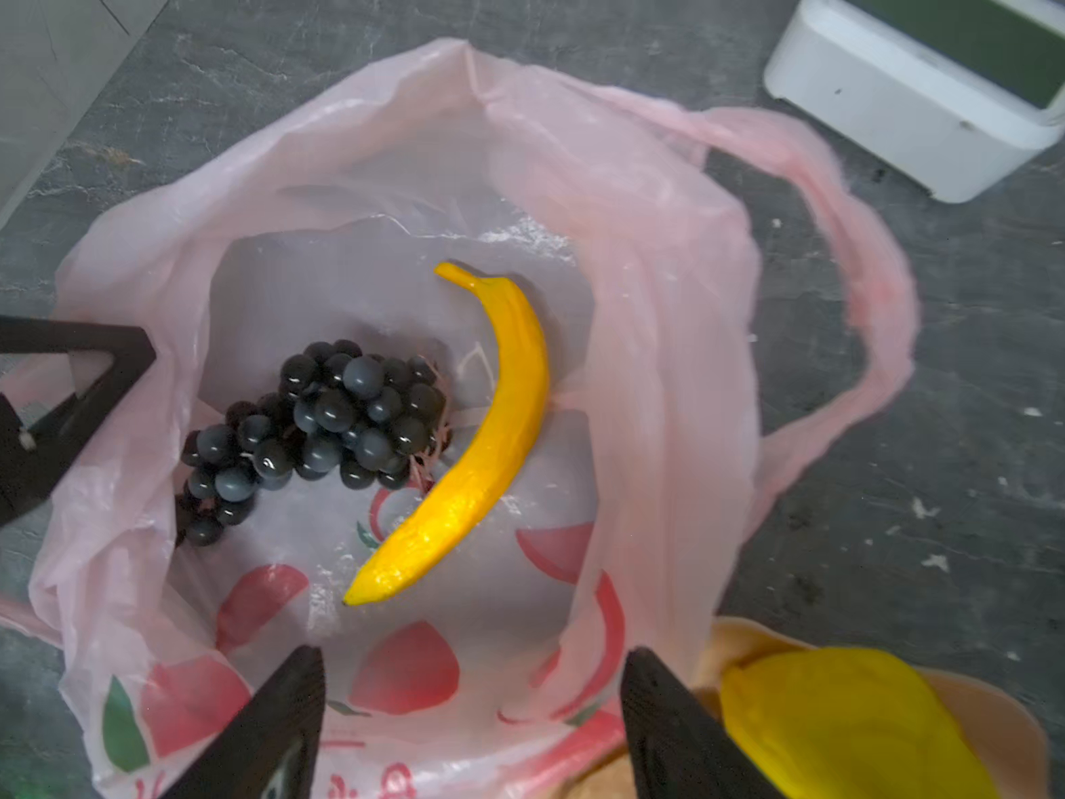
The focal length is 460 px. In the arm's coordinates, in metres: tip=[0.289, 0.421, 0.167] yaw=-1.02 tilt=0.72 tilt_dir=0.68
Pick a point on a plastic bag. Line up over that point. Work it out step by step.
Plastic bag: at (528, 622)
Where the gripper would land: (502, 582)
Error right in the image ≈ 0.013 m
Error up in the image ≈ -0.019 m
Image right, in the arm's axes = (cos(yaw), sin(yaw)) = (cos(-1.02), sin(-1.02)) = (0.523, -0.852)
Image up, in the arm's axes = (-sin(yaw), cos(yaw)) = (0.852, 0.523)
Move = error right × image right + error up × image up = 0.013 × (0.523, -0.852) + (-0.019) × (0.852, 0.523) = (-0.009, -0.021) m
Goal = tip + move = (0.289, 0.421) + (-0.009, -0.021) = (0.280, 0.400) m
Length of the move = √((-0.009)² + (-0.021)²) = 0.023 m
Already lined up (within 0.02 m)? 0.023 ≥ 0.02, so no
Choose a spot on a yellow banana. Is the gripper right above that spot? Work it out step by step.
Yellow banana: at (474, 484)
Where the gripper would land: (502, 582)
Error right in the image ≈ -0.012 m
Error up in the image ≈ 0.046 m
Image right, in the arm's axes = (cos(yaw), sin(yaw)) = (cos(-1.02), sin(-1.02)) = (0.523, -0.852)
Image up, in the arm's axes = (-sin(yaw), cos(yaw)) = (0.852, 0.523)
Move = error right × image right + error up × image up = -0.012 × (0.523, -0.852) + 0.046 × (0.852, 0.523) = (0.033, 0.034) m
Goal = tip + move = (0.289, 0.421) + (0.033, 0.034) = (0.322, 0.455) m
Length of the move = √(0.033² + 0.034²) = 0.047 m
Lined up (within 0.02 m)? 0.047 ≥ 0.02, so no
